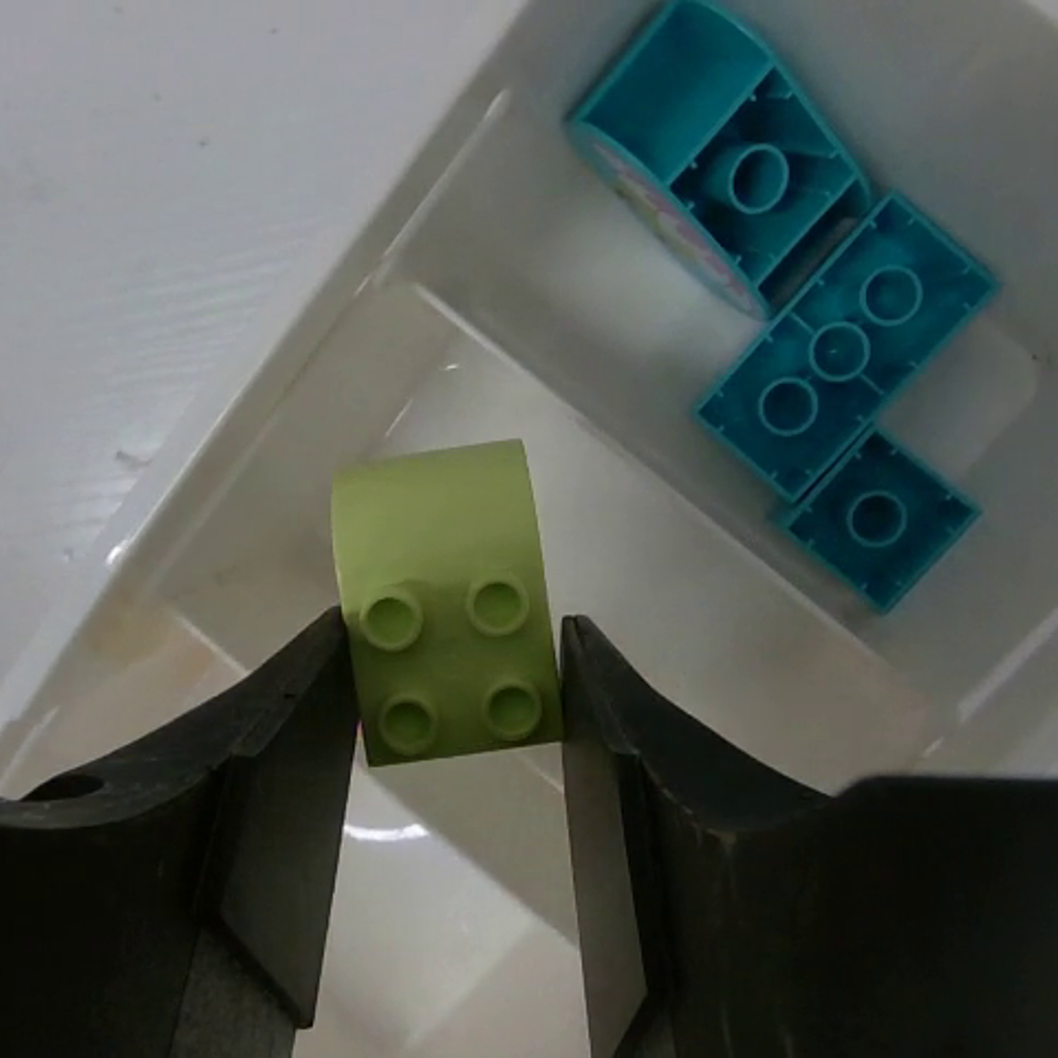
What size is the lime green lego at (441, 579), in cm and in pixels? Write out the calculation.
Real size ≈ 4.8 cm
Edge pixels: (423, 456), (467, 752)
Size in pixels = √((467 - 423)² + (752 - 456)²) = 299 px
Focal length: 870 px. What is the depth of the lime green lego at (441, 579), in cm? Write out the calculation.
Depth = focal length × real size / size in pixels = 870 × 4.8 / 299 = 14.0 cm
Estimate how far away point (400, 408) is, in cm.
23.1
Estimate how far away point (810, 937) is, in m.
0.040
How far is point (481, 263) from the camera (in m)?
0.202
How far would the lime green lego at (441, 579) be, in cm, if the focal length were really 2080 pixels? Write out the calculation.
Depth = focal length × real size / size in pixels = 2080 × 4.8 / 299 = 33.4 cm
